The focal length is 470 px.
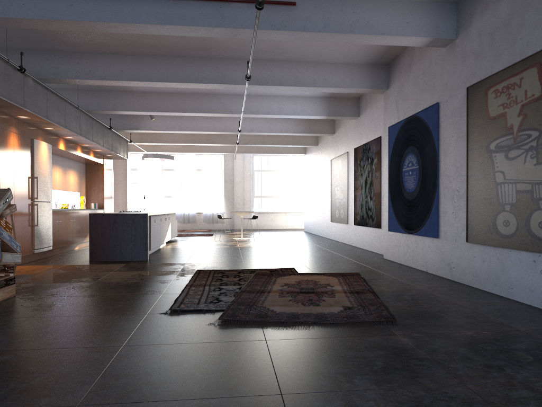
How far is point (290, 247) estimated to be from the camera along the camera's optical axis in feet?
41.0

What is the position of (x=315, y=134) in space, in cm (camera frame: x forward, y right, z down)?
(1535, 79, -260)

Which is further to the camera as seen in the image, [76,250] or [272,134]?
[272,134]

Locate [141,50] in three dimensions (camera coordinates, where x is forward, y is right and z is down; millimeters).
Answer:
(8655, -2761, -3009)

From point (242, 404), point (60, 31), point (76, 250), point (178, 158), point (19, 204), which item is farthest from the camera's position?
point (178, 158)

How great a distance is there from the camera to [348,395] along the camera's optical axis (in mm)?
2647

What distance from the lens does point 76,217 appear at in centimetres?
1201

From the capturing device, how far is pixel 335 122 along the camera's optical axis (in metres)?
15.3

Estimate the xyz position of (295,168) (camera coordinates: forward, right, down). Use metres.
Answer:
(24.04, 0.24, -2.30)

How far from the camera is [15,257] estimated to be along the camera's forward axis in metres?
5.80

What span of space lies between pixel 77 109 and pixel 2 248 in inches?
223

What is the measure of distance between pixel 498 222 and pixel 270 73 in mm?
5434

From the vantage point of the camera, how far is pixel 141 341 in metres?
3.75

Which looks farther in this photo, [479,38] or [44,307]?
[479,38]

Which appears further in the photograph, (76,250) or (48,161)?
(76,250)

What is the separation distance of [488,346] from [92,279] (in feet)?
18.6

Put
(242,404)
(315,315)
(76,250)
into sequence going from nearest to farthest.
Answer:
1. (242,404)
2. (315,315)
3. (76,250)

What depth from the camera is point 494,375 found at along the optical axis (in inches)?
116

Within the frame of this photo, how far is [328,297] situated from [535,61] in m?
3.38

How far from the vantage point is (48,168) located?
32.8 ft

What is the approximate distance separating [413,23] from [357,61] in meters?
2.74

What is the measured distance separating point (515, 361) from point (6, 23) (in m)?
6.92

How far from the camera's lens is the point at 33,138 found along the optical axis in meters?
9.35
